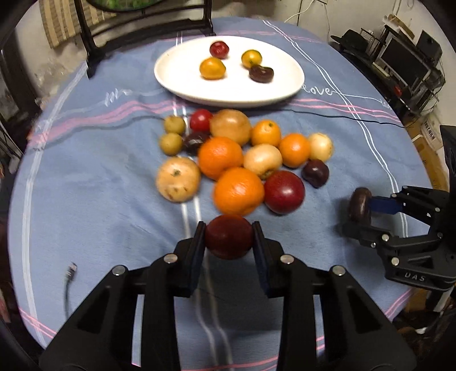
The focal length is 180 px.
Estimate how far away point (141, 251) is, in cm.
14.6
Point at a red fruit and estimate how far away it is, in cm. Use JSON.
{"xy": [284, 188], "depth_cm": 15.2}
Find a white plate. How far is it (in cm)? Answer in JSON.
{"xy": [176, 70], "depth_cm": 25.8}
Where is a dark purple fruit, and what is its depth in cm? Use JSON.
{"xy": [315, 173], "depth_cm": 17.6}
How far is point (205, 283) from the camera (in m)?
0.14
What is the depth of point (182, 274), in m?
0.07
